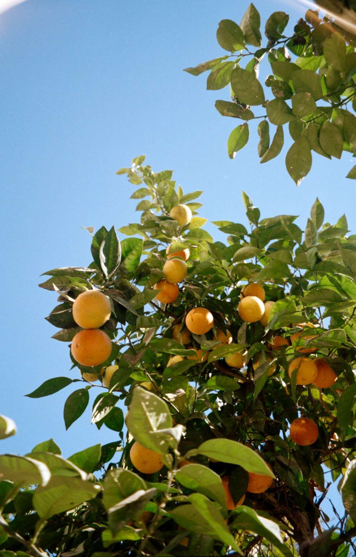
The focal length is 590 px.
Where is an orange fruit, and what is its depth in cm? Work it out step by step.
Location: (90, 347)
Opposite edges: (71, 351), (111, 342)
Apparent size = √((111 − 71)² + (351 − 342)²) = 41 px
Real size ≈ 7.0 cm
Depth = focal length × real size ÷ apparent size = 590 × 7.0 ÷ 41 = 100.7 cm
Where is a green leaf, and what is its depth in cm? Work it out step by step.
Location: (234, 455)
Opposite edges: (202, 443), (273, 474)
Apparent size = √((273 − 202)² + (474 − 443)²) = 77 px
Real size ≈ 8.8 cm
Depth = focal length × real size ÷ apparent size = 590 × 8.8 ÷ 77 = 67.4 cm
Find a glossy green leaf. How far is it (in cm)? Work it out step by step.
Location: (298, 160)
Opposite edges: (296, 184), (301, 137)
Apparent size = √((301 − 296)² + (184 − 137)²) = 47 px
Real size ≈ 9.6 cm
Depth = focal length × real size ÷ apparent size = 590 × 9.6 ÷ 47 = 120.5 cm
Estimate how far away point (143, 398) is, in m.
0.657
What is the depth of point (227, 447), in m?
0.674
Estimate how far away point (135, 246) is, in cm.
112.0
